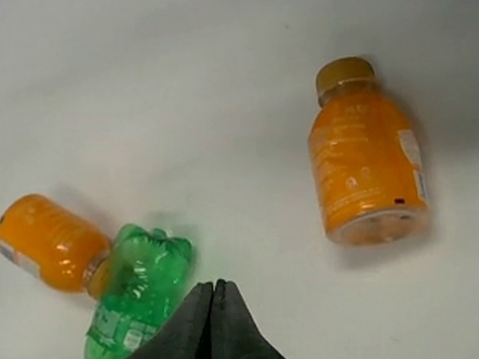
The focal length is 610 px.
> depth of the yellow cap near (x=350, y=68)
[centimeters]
38.3 centimeters
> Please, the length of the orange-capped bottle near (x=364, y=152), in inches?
4.6 inches
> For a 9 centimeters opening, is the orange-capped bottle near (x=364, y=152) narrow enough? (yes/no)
Yes
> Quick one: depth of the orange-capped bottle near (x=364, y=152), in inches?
13.8 inches
